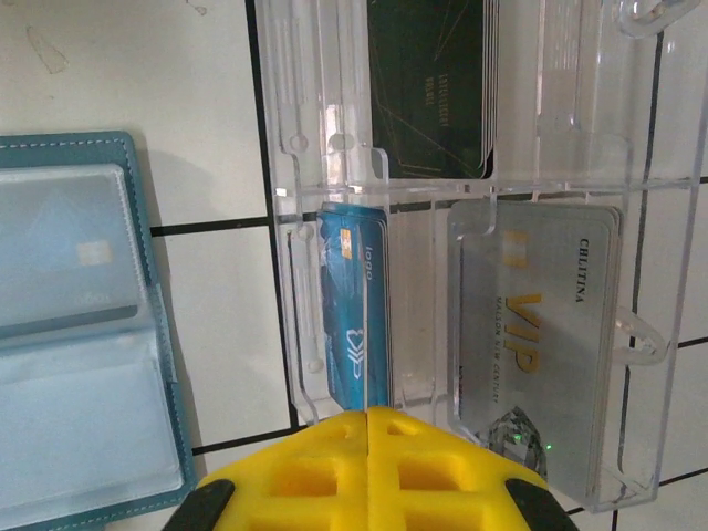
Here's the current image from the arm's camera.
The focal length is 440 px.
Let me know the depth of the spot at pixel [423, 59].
Around 13.2 centimeters.
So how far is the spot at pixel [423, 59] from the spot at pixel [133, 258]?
Approximately 12.4 centimeters.
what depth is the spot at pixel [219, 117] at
16.8 centimeters from the camera.
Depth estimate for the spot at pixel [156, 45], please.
Roughly 15.7 centimeters.
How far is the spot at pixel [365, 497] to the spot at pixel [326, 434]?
About 1.8 centimeters, straight-line.
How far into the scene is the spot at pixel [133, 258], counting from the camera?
Somewhere near 16.3 centimeters.
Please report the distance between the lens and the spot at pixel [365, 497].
Somewhere near 6.1 centimeters.
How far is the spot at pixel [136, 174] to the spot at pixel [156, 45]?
About 4.7 centimeters apart.
